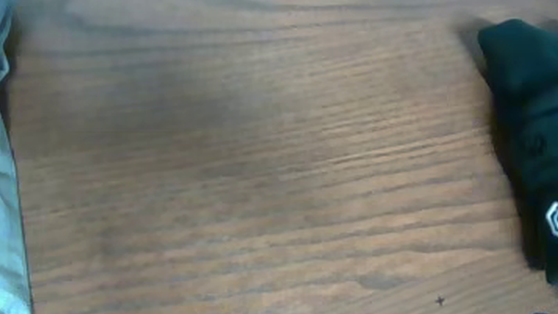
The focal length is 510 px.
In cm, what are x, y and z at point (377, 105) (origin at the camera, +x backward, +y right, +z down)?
(-37.5, 7.2, -3.8)

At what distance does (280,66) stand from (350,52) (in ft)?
0.188

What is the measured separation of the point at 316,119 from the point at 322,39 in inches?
2.69

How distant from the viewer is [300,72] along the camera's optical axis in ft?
1.230

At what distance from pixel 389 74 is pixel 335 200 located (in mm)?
113

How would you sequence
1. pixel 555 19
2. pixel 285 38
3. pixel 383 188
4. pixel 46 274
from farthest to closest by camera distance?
pixel 555 19, pixel 285 38, pixel 383 188, pixel 46 274

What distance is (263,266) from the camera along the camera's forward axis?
319mm

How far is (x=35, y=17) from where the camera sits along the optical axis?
14.07 inches

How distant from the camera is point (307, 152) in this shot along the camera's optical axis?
353 mm

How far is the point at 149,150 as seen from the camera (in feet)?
1.098

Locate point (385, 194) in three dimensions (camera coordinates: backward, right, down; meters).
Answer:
(-0.350, 0.073, 0.026)

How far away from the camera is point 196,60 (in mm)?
365

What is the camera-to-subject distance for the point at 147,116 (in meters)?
0.344

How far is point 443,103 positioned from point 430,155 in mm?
45

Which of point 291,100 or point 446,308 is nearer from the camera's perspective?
point 446,308

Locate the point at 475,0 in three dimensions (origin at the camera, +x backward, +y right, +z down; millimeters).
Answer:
(-428, 166, -132)

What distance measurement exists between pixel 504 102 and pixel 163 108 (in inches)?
9.59

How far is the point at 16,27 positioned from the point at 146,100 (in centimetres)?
10.6

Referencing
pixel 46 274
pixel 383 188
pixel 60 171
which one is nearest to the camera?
pixel 46 274

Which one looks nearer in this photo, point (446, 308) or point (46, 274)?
point (46, 274)

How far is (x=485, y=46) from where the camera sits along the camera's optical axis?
0.385 metres

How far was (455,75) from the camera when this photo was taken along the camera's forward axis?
0.396m

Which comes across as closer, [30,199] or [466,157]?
[30,199]
